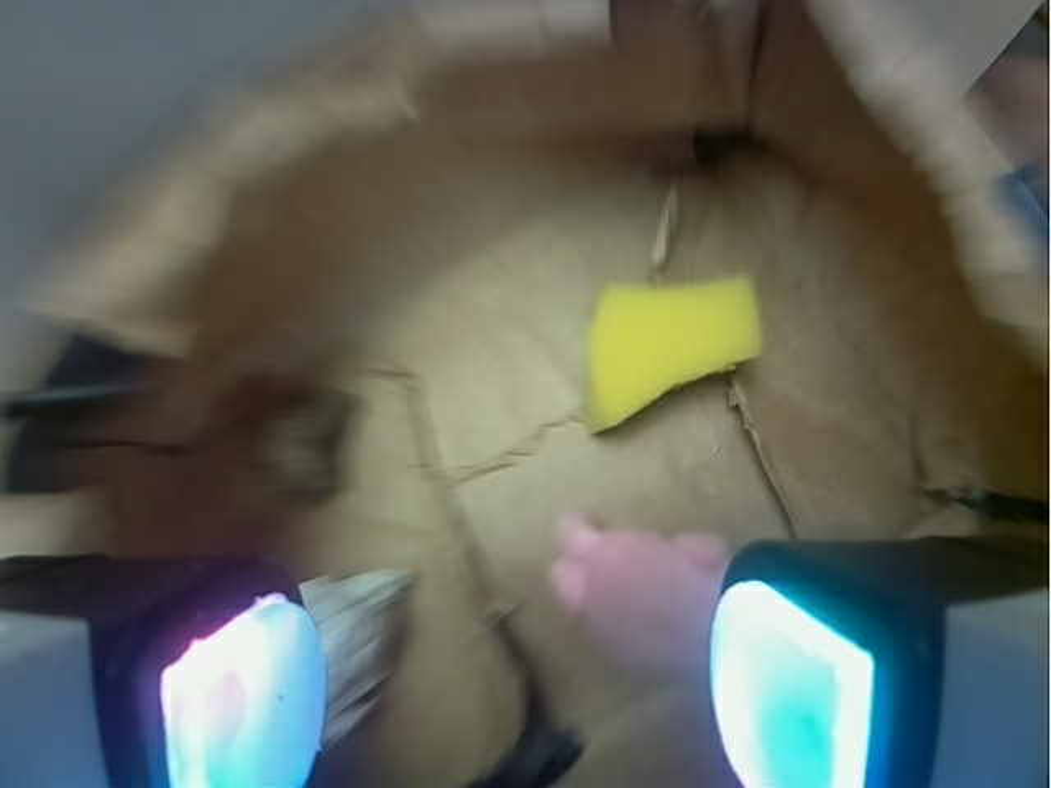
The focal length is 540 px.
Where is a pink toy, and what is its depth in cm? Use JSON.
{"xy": [644, 590], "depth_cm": 15.6}
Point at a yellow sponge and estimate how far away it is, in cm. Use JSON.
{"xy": [662, 337], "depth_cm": 16.5}
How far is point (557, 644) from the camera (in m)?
0.18
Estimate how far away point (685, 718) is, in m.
0.18
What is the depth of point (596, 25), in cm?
12.6
